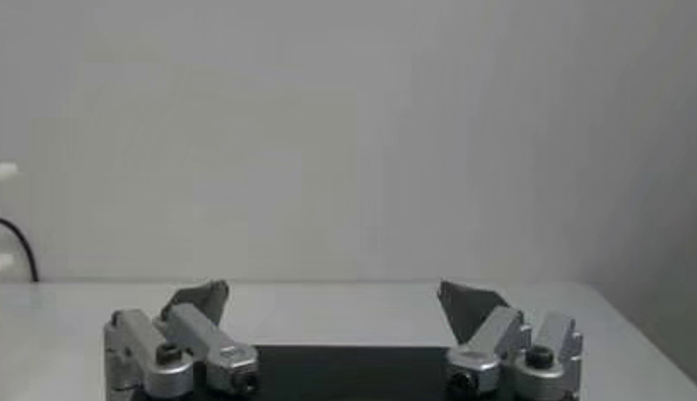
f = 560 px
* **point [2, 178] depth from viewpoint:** 34.6 cm
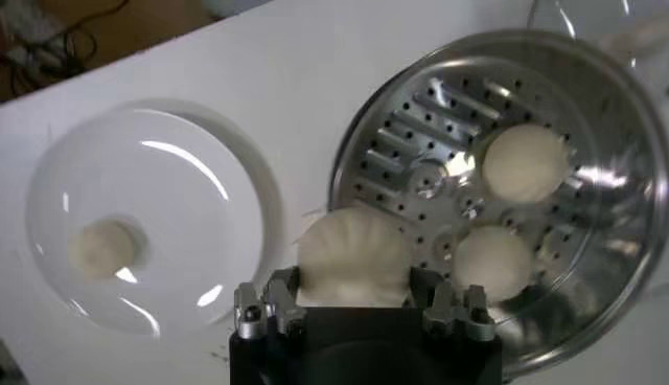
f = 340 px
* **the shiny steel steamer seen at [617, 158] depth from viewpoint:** 33.2 cm
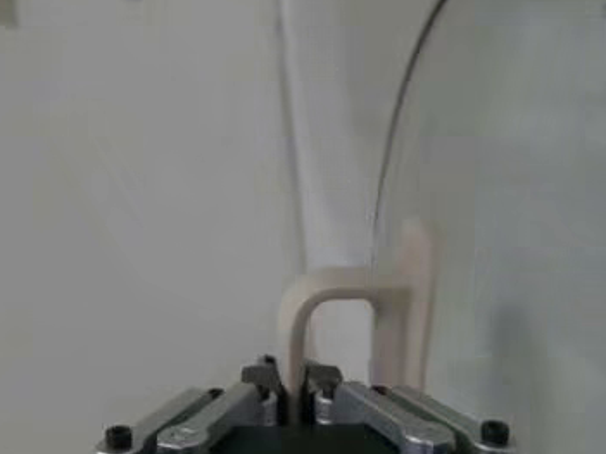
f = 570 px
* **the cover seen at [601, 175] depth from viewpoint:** 18.0 cm
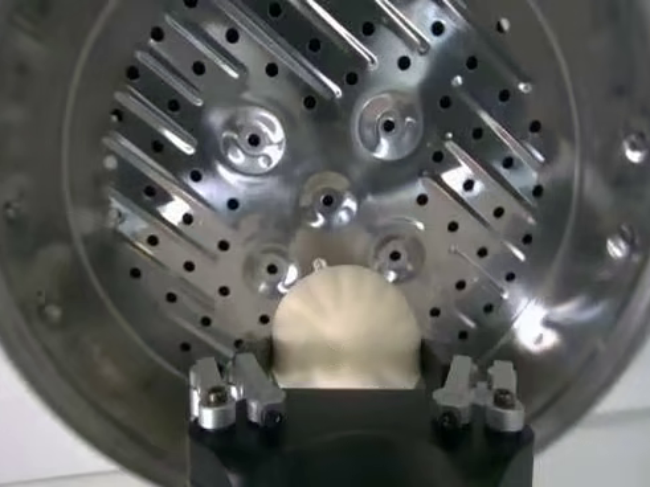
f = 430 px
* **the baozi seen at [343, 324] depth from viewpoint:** 22.9 cm
